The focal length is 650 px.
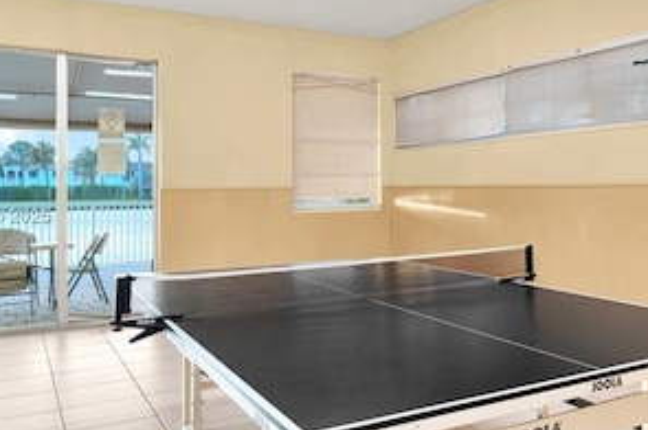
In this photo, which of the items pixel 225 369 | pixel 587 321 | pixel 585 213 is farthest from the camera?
pixel 585 213

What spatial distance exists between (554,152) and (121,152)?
14.3 feet

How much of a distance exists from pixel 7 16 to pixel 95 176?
159 cm

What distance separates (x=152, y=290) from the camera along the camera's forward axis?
3356 mm

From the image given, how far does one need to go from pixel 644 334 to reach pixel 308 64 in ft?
20.2

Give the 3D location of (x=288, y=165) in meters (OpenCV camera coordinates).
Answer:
(-0.34, -0.56, 7.63)

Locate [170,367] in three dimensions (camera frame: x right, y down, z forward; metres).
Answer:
(-1.09, 1.15, 5.29)

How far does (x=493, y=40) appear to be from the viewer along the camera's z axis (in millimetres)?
6112

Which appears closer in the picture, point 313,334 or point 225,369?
point 225,369

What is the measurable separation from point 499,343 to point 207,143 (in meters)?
5.64

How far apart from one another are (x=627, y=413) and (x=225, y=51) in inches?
244

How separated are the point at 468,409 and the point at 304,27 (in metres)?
6.64

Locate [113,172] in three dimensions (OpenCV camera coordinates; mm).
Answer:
(-2011, -427, 7171)

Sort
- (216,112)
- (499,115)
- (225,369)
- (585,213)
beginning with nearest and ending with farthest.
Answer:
1. (225,369)
2. (585,213)
3. (499,115)
4. (216,112)

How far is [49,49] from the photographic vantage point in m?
6.72

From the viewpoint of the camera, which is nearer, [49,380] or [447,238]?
[49,380]

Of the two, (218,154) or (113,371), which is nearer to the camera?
(113,371)

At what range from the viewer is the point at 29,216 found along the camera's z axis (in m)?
7.00

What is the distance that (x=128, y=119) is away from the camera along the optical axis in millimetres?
7223

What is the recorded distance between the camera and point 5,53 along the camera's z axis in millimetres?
6888

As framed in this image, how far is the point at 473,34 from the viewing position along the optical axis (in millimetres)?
6415

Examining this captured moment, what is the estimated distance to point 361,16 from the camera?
7.00 meters

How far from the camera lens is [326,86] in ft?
25.8
